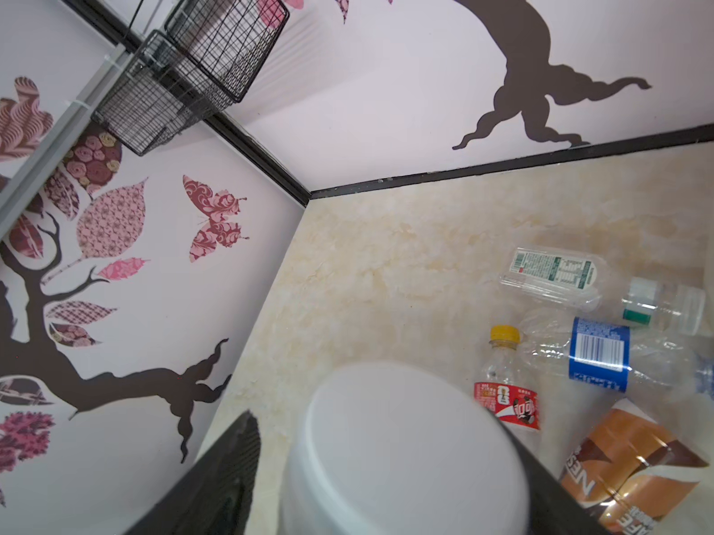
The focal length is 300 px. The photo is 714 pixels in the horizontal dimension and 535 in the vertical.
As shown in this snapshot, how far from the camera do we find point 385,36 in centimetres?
40.6

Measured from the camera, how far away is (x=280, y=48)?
0.481 meters

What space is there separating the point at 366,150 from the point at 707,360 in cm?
55.2

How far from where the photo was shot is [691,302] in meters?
0.248

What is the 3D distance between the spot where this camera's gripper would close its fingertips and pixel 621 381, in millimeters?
281

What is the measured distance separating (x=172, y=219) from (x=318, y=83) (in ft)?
1.321

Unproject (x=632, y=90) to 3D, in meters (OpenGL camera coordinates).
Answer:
(0.339, 0.204, -0.352)

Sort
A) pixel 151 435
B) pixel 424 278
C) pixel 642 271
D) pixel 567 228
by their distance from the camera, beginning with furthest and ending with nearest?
pixel 151 435, pixel 424 278, pixel 567 228, pixel 642 271

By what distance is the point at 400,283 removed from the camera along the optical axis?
19.76 inches

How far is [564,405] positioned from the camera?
30.9 centimetres

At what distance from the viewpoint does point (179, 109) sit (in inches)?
23.44

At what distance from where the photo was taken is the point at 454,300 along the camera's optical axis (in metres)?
0.431

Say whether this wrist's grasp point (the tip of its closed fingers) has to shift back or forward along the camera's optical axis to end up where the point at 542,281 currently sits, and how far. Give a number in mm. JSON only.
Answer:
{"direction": "forward", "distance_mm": 217}

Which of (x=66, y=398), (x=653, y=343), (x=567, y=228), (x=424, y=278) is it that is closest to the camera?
(x=653, y=343)

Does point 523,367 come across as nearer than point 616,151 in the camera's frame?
Yes

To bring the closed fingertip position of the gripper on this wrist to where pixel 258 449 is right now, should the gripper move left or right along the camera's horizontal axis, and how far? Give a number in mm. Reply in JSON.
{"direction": "left", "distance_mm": 30}

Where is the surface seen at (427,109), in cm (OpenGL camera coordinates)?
(11.7, 24.6, -48.5)

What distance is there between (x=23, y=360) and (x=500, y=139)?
839mm

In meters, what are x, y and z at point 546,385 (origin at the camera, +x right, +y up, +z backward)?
(0.205, -0.118, -0.325)

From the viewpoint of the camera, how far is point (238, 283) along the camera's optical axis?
29.50 inches

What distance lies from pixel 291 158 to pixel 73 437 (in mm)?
662

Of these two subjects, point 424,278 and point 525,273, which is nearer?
point 525,273

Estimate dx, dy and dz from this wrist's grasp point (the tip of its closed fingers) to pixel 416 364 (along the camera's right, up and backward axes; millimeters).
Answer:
(83, -80, -330)

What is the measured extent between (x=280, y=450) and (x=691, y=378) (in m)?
0.519

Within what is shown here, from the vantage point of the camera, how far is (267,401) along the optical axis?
0.576m

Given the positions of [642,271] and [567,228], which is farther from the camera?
[567,228]

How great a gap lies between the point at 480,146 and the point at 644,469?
0.434 meters
